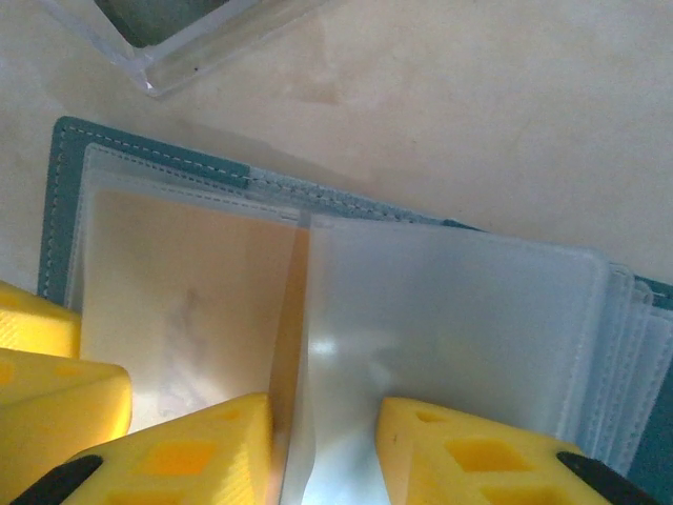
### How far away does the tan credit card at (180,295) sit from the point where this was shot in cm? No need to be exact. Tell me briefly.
The tan credit card at (180,295) sits about 10 cm away.

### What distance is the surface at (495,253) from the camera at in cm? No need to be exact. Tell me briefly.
It's about 8 cm away.

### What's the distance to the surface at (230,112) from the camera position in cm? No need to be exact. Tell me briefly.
I'd estimate 10 cm.

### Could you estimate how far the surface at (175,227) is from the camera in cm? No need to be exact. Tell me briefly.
Around 10 cm.

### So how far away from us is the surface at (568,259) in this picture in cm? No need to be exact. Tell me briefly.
8 cm from the camera.

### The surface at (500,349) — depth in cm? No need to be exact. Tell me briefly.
About 8 cm.

